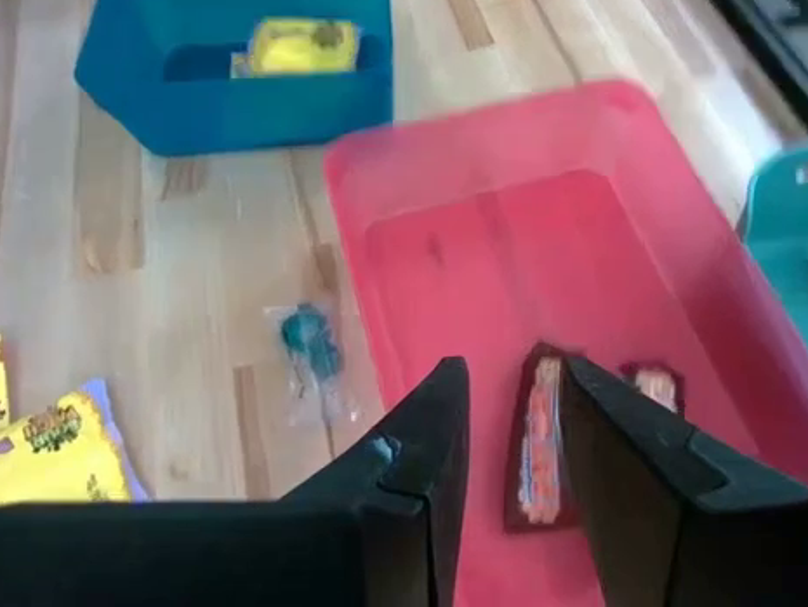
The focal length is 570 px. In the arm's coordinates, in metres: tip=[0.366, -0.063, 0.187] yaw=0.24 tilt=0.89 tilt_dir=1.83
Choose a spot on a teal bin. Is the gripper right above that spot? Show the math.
Teal bin: at (169, 30)
Going straight down, the gripper lands at: (506, 527)
Gap right in the picture ≈ -0.239 m
Gap up in the picture ≈ 0.332 m
Picture right, in the arm's axes = (cos(yaw), sin(yaw)) = (cos(0.24), sin(0.24)) = (0.971, 0.238)
Picture up, in the arm's axes = (-sin(yaw), cos(yaw)) = (-0.238, 0.971)
Move = gap right · picture right + gap up · picture up = -0.239 · (0.971, 0.238) + 0.332 · (-0.238, 0.971) = (-0.311, 0.265) m
Goal = tip + move = (0.366, -0.063) + (-0.311, 0.265) = (0.055, 0.202) m
Distance to move = √((-0.311)² + 0.265²) = 0.409 m
Lined up (within 0.02 m)? 0.409 ≥ 0.02, so no
